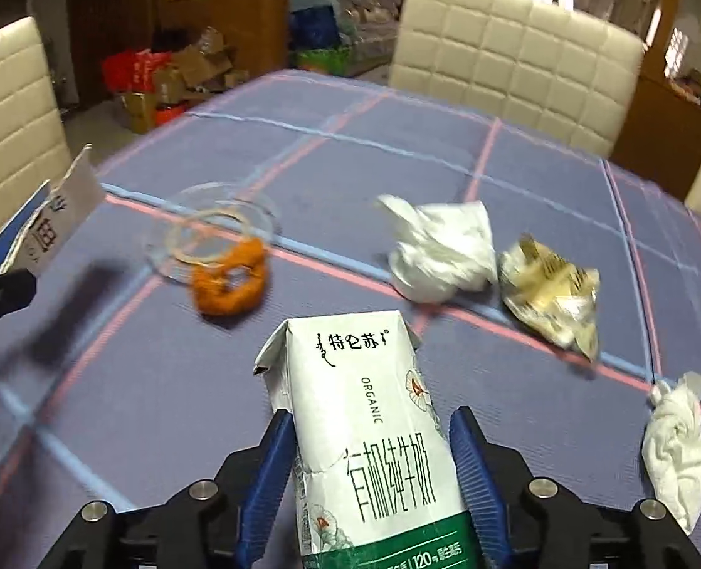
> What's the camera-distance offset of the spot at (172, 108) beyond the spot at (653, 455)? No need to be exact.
~74 inches
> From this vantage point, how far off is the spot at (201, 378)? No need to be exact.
~7 inches
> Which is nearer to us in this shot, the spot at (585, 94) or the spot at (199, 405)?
the spot at (199, 405)
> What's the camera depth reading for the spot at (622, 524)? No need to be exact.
~2 inches
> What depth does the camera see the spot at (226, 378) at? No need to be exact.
~7 inches
